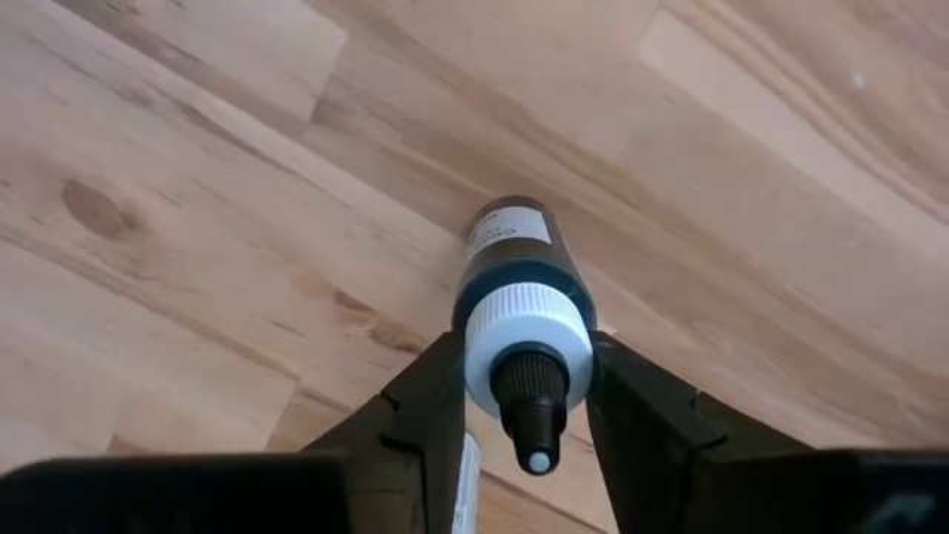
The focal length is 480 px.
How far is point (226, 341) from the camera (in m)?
0.204
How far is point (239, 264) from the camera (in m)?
0.194
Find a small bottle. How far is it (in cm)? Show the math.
Location: (525, 312)
Endpoints: (456, 330), (589, 339)
Span in the image = √((589 − 456)² + (339 − 330)²) = 133 px
Physical span ≈ 3.0 cm
Distance from the camera = focal length × physical span ÷ span in the image = 480 × 3.0 ÷ 133 = 10.8 cm
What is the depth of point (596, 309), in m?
0.194
